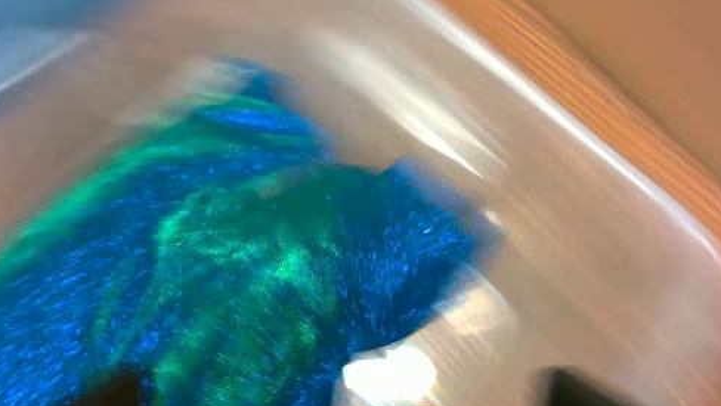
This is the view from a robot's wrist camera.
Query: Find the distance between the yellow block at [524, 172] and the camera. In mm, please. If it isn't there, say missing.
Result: missing
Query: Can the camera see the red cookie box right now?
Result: no
Query: Tell me if the point at [532, 266] is farther away than the cloth at [214, 291]. If it isn't there, say missing.
Result: yes
